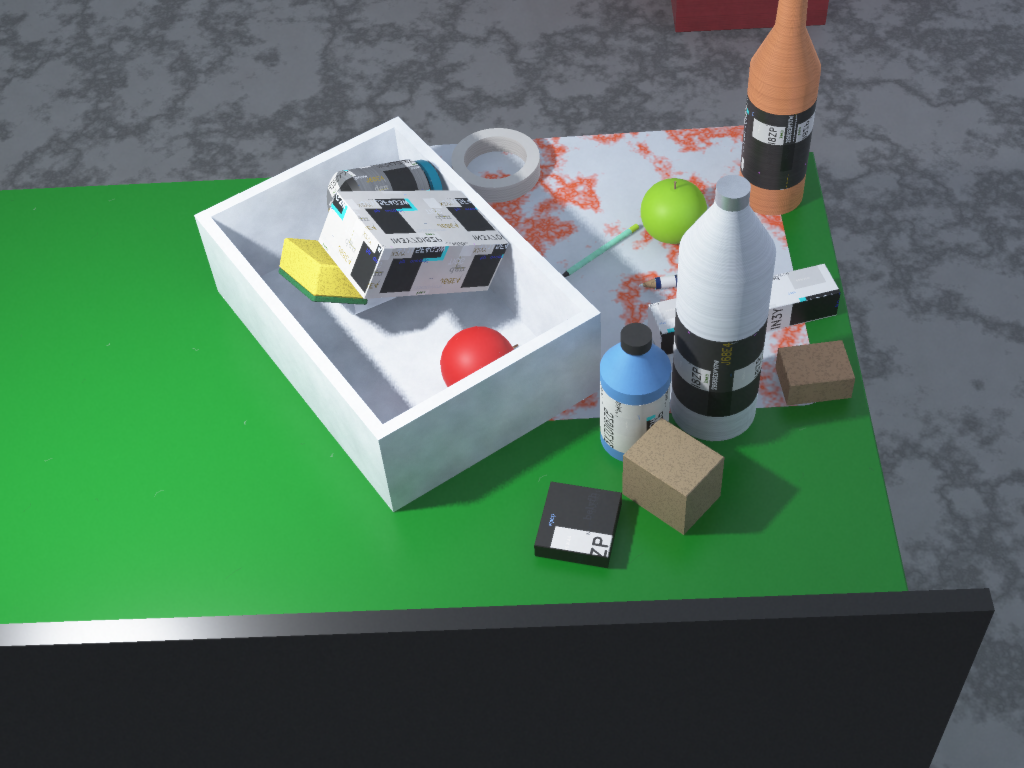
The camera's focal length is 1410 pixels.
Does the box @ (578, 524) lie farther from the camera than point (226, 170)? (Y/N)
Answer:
N.
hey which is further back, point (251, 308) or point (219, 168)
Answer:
Point (219, 168).
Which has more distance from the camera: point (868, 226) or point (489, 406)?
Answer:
Point (868, 226).
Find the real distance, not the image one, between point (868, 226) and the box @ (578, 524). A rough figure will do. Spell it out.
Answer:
Five feet.
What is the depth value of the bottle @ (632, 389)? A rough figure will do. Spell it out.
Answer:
Four feet.
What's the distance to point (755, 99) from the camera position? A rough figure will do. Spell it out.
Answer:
Five feet.
